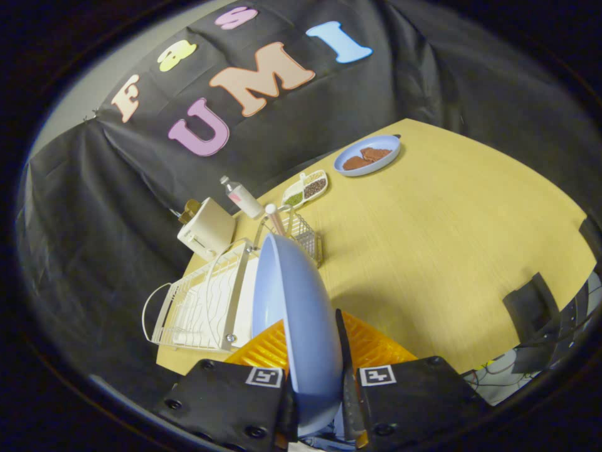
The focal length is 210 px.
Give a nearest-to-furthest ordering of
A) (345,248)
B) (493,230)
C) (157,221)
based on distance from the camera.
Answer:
(493,230)
(345,248)
(157,221)

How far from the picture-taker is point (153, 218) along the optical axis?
945 millimetres

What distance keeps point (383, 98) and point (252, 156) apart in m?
0.675

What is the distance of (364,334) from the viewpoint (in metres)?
0.098

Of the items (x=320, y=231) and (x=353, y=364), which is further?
(x=320, y=231)

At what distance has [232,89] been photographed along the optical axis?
67.3cm

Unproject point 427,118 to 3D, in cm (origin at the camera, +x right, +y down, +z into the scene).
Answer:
(53.2, -54.9, 64.9)

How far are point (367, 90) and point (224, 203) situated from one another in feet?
3.190

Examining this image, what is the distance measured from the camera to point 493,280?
152 millimetres

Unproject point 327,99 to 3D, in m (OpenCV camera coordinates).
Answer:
(0.095, -0.619, 0.712)

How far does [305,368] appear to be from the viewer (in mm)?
66

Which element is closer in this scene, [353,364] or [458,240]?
[353,364]

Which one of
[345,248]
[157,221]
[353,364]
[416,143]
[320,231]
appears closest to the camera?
[353,364]

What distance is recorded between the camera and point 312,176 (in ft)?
2.157

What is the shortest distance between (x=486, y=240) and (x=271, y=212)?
0.290 m

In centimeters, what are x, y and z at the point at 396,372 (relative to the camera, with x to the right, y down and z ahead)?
(3.6, 6.7, 5.4)

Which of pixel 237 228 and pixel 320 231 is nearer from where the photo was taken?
pixel 320 231

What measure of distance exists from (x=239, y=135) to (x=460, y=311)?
1027 millimetres

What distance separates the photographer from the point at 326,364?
6.9cm

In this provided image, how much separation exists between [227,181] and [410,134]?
64.2 centimetres

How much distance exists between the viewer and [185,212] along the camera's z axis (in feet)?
2.249

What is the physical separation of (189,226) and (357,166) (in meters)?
0.556

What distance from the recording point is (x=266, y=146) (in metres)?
0.900
